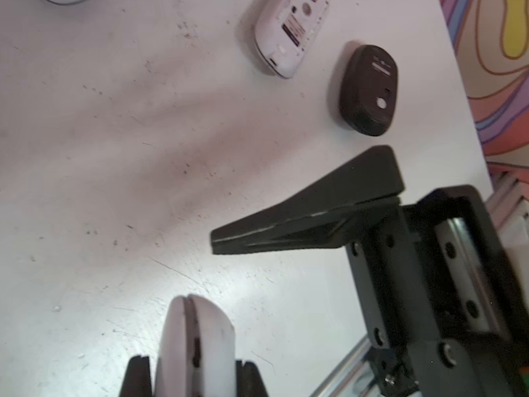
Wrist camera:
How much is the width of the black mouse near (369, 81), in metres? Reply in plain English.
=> The physical width of the black mouse near (369, 81) comes out to 0.059 metres.
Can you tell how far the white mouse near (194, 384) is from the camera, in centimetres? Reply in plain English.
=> The white mouse near (194, 384) has a depth from the camera of 7.4 centimetres.
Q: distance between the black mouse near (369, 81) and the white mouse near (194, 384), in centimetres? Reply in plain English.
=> The actual distance between the black mouse near (369, 81) and the white mouse near (194, 384) is close to 33.9 centimetres.
